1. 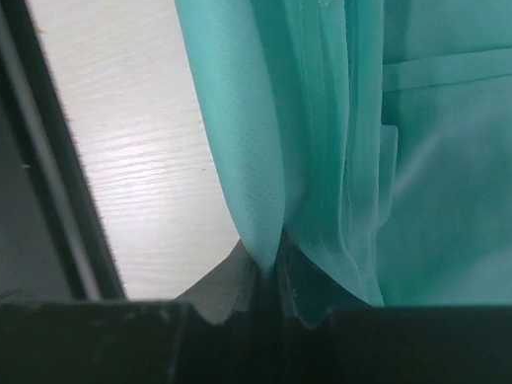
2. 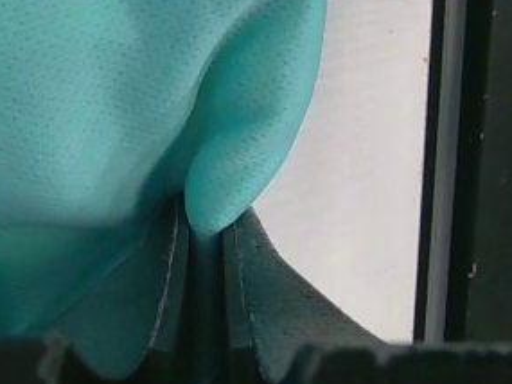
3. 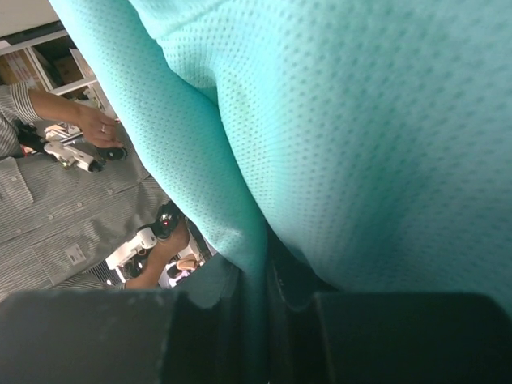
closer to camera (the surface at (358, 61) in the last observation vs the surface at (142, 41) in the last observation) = surface at (358, 61) in the last observation
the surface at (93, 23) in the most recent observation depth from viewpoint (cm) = 9
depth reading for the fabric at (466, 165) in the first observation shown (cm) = 14
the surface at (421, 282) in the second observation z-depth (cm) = 28
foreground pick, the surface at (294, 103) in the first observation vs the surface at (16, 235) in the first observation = surface at (294, 103) in the first observation
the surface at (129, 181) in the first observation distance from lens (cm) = 21
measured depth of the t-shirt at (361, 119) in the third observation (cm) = 7
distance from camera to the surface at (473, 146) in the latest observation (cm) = 6
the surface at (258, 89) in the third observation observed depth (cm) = 8
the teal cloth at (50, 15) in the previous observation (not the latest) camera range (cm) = 11
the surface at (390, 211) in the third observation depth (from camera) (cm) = 8
